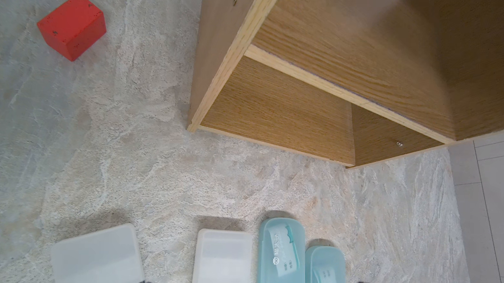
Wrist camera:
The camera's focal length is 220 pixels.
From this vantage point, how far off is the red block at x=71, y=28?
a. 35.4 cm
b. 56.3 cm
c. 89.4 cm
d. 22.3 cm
d. 22.3 cm
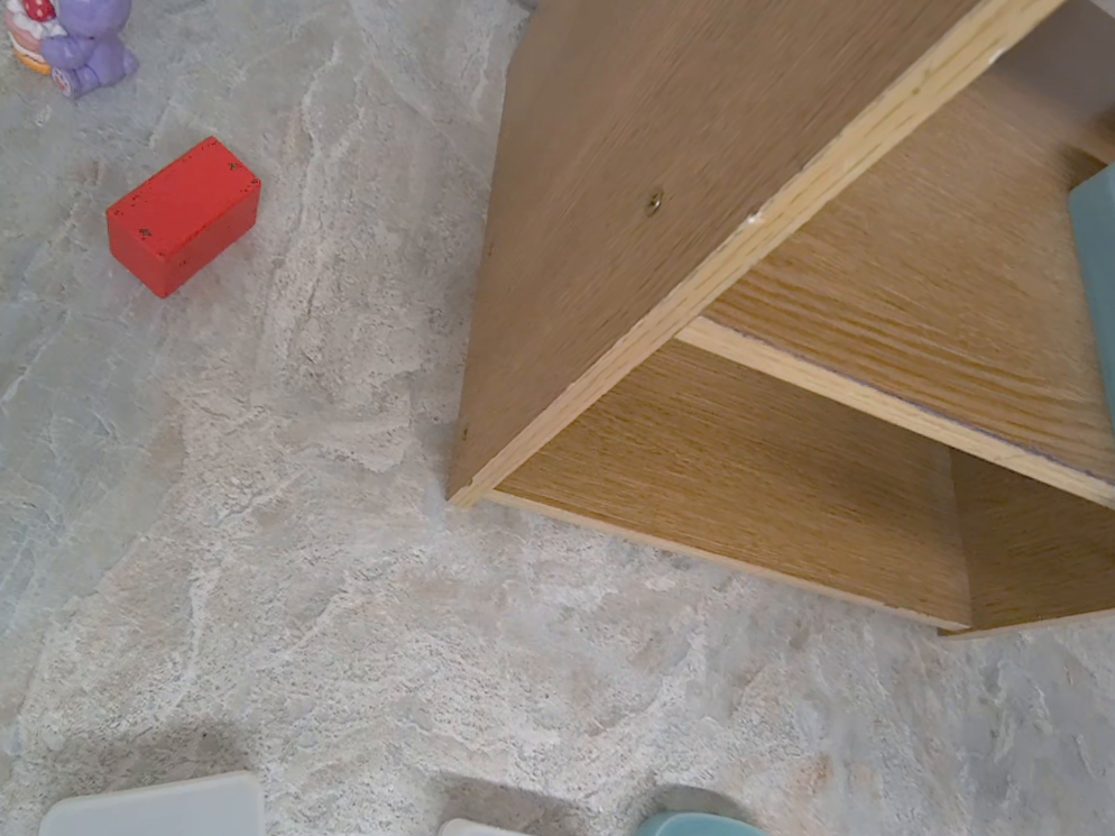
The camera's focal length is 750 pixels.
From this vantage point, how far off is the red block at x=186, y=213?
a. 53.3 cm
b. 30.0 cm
b. 30.0 cm
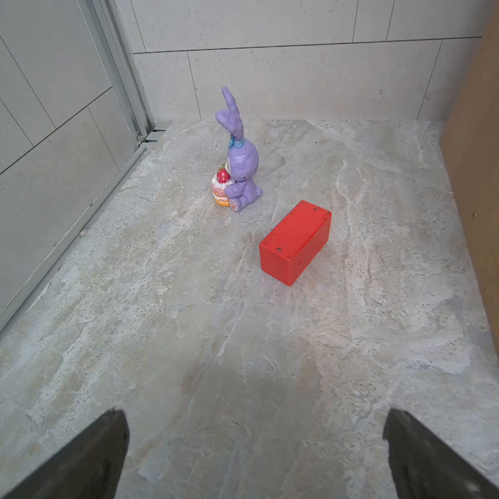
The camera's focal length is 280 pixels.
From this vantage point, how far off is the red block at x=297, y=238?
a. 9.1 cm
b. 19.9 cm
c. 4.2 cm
b. 19.9 cm
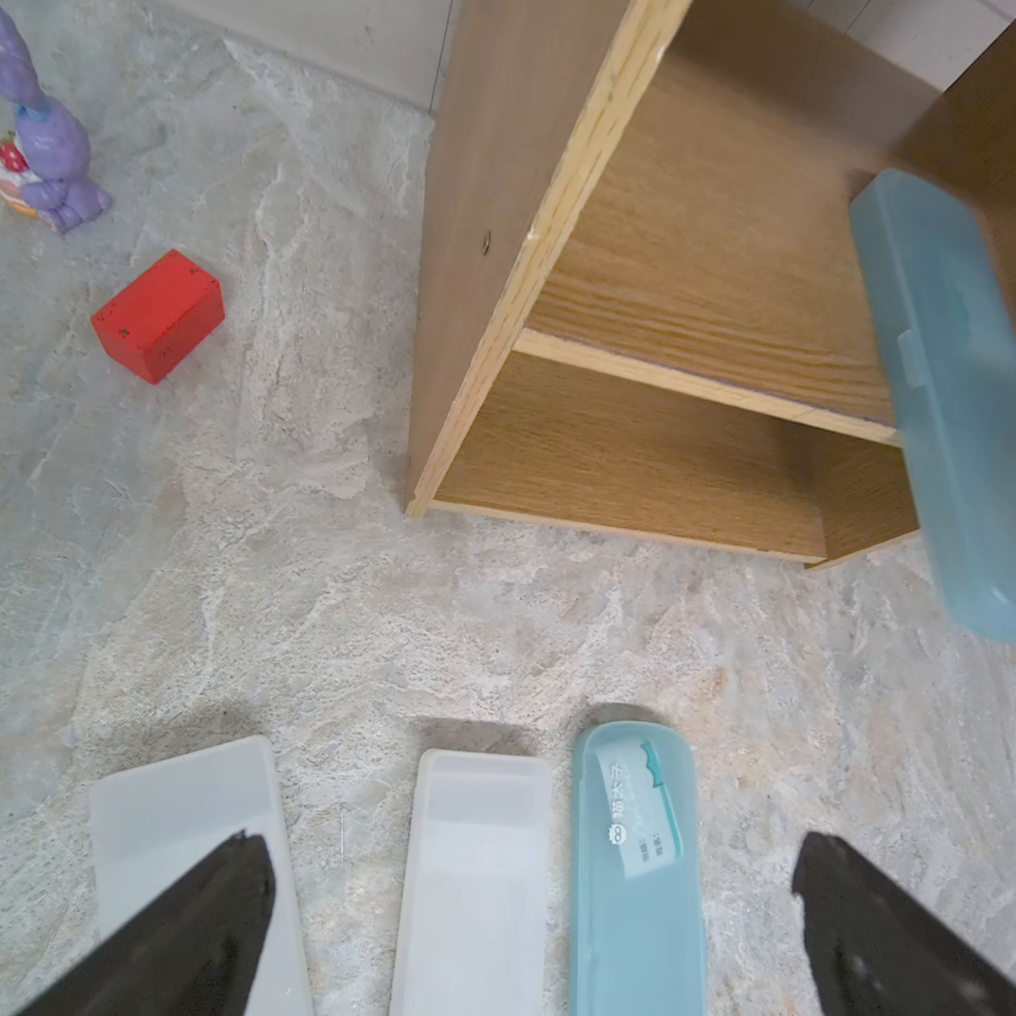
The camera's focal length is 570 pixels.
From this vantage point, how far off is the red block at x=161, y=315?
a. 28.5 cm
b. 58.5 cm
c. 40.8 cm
a. 28.5 cm
